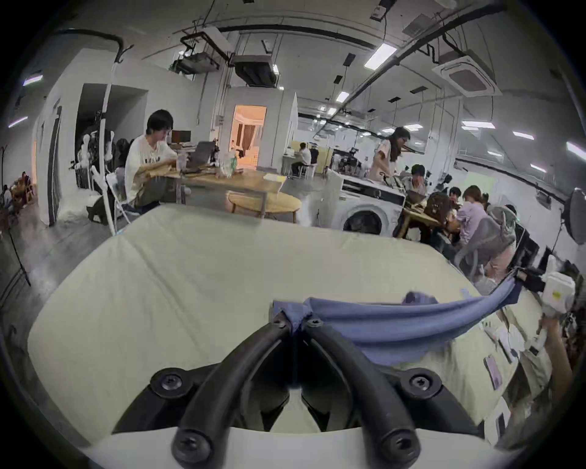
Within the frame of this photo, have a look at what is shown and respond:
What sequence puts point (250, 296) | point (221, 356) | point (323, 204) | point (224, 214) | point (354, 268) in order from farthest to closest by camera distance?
1. point (323, 204)
2. point (224, 214)
3. point (354, 268)
4. point (250, 296)
5. point (221, 356)

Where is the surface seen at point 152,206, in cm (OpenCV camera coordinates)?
(-120.3, -24.5, 115.3)

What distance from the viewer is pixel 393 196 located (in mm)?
1233

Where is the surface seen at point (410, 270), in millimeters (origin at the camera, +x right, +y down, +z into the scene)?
(591, 178, 736)

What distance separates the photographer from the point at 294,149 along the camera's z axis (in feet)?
18.637

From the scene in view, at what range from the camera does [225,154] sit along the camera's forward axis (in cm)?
88.9

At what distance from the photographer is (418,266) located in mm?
777

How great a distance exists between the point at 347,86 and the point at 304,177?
408.9 cm

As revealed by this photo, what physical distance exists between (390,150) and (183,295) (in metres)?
2.109

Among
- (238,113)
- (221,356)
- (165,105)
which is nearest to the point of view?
(221,356)

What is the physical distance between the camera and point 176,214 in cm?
80.2

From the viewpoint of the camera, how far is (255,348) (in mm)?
68

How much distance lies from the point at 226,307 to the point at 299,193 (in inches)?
157.57

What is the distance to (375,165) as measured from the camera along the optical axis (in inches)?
65.70

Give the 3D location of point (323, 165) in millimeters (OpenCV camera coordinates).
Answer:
(1106, -2529, 5963)

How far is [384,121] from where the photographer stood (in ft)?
19.925

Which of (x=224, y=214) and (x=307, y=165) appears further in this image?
(x=307, y=165)

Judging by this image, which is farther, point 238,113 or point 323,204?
point 238,113

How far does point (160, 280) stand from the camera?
408 millimetres

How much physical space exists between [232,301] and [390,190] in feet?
4.407

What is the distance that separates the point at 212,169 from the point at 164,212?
1.613ft

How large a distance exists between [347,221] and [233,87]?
6182mm

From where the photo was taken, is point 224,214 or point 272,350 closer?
point 272,350
